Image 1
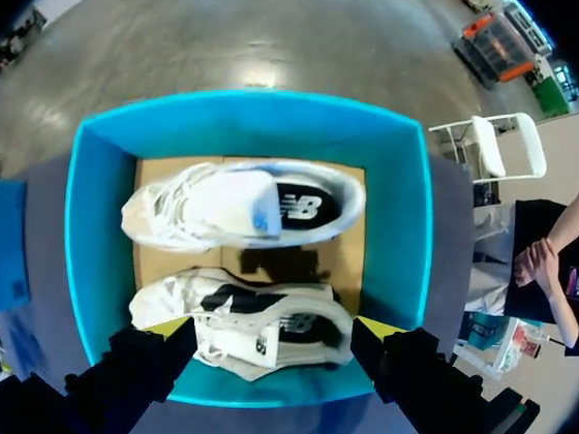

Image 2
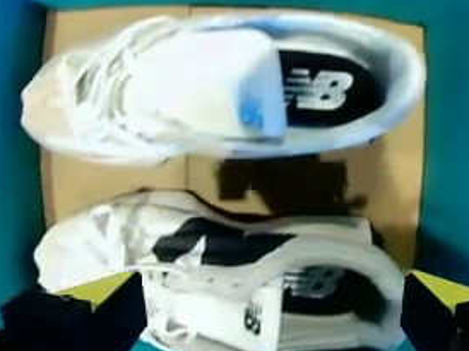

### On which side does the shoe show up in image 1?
left

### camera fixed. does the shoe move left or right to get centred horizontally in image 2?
right

